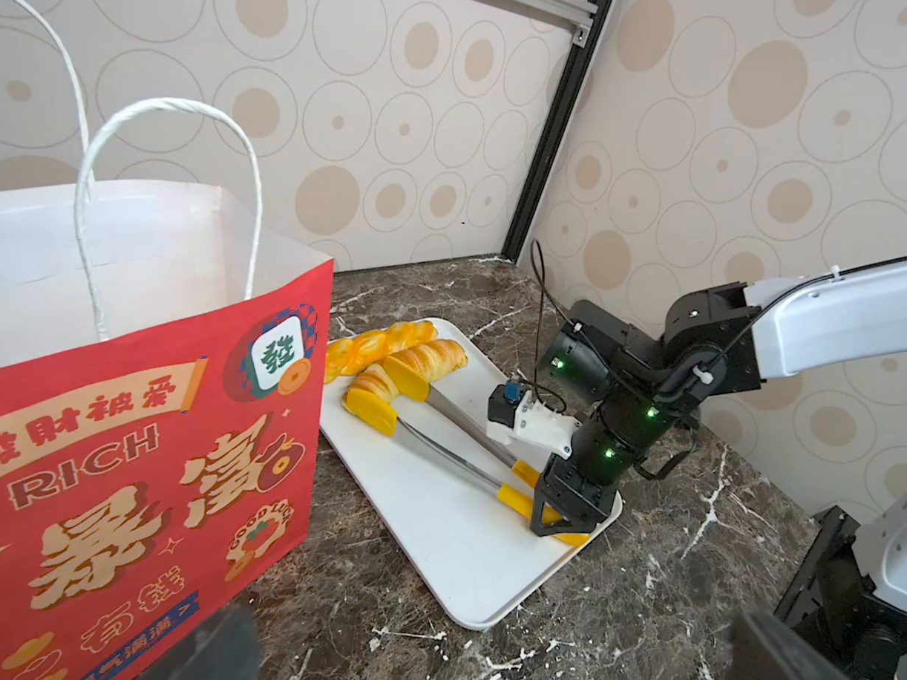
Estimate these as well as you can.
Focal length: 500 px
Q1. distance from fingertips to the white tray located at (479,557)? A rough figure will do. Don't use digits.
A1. forty-two centimetres

